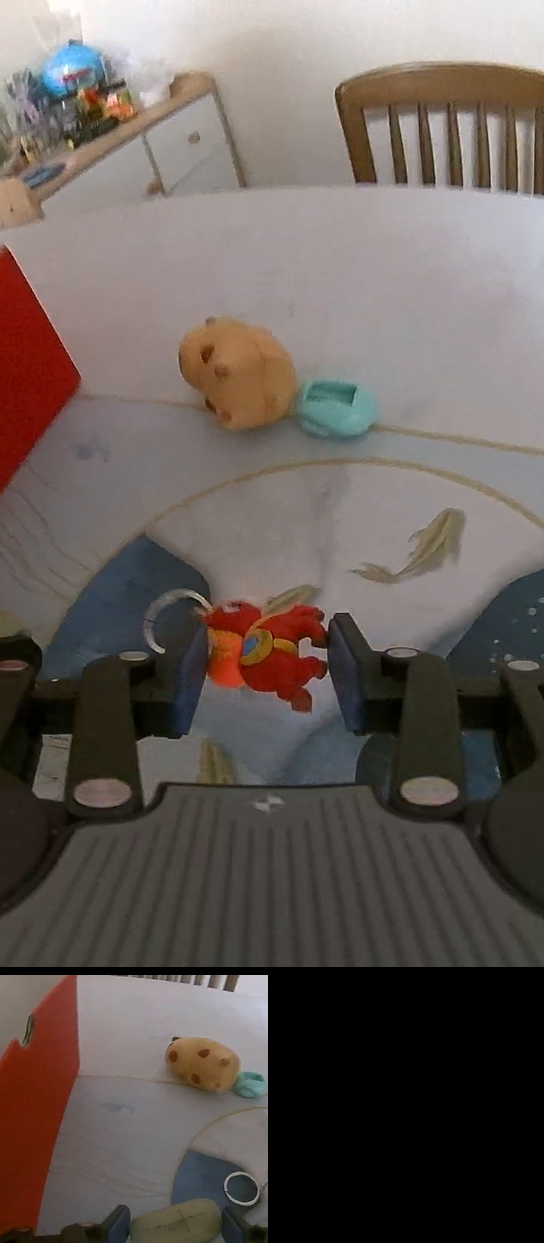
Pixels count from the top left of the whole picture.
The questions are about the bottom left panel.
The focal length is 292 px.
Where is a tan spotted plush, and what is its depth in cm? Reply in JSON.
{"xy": [204, 1063], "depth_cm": 26.0}
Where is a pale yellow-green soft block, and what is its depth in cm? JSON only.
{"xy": [176, 1224], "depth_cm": 14.3}
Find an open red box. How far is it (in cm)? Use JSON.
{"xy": [20, 1127], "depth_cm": 14.5}
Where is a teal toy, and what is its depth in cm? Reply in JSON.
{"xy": [252, 1084], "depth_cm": 28.3}
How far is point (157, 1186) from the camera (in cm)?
21.3
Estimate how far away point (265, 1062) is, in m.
0.35
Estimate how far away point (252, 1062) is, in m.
0.34
